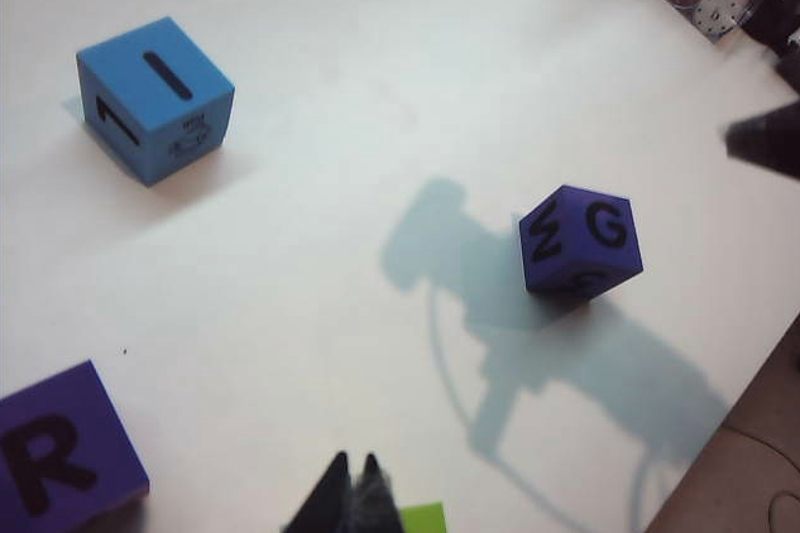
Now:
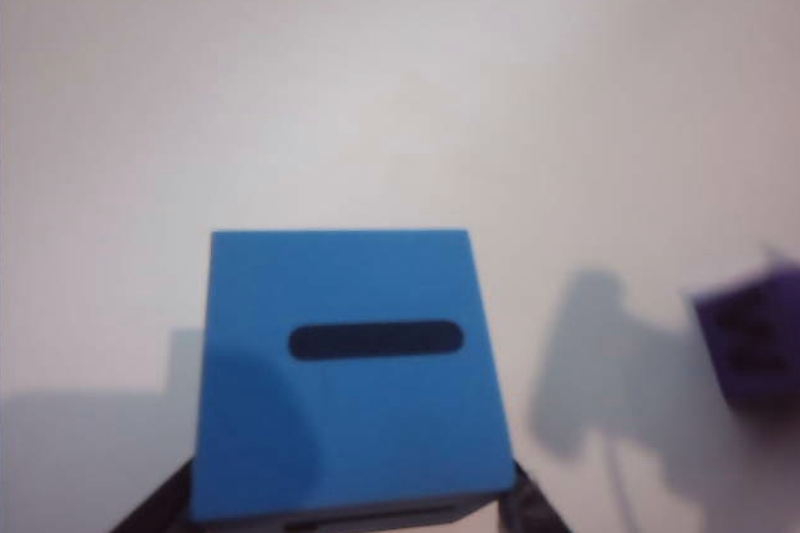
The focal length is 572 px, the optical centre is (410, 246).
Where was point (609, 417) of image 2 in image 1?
[438, 273]
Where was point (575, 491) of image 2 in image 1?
[401, 310]
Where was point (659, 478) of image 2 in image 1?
[463, 319]
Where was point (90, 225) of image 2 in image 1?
hidden
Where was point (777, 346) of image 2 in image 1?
[557, 236]
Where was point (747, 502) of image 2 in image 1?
[524, 353]
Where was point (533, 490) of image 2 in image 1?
on the gripper
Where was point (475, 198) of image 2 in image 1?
[377, 112]
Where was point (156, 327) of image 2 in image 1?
hidden
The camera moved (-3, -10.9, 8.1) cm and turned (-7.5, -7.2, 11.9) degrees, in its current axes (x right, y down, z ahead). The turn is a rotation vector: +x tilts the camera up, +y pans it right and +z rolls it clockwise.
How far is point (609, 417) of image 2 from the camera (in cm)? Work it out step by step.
In image 1: (438, 273)
Lens distortion: small
Without the rotation = (438, 273) rotated by (7.5, 7.2, -11.9) degrees = (508, 184)
Disparity in y = 184 - 417 = -233 px
Pixels from centre = 184 - 246 = -62 px
Depth = (focal length * move down - pixels from centre * move ahead) / disparity = (572 * (-10.9) - (-62) * 8.1) / (-233) = (-6234.8 - (-502.2)) / (-233) = -5732.6 / (-233) = 24.6 cm
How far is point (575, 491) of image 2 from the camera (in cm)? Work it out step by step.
In image 1: (401, 310)
Lens distortion: small
Without the rotation = (401, 310) rotated by (7.5, 7.2, -11.9) degrees = (478, 228)
Disparity in y = 228 - 491 = -263 px
Pixels from centre = 228 - 246 = -18 px
Depth = (focal length * move down - pixels from centre * move ahead) / disparity = (572 * (-10.9) - (-18) * 8.1) / (-263) = (-6234.8 - (-145.8)) / (-263) = -6089 / (-263) = 23.2 cm
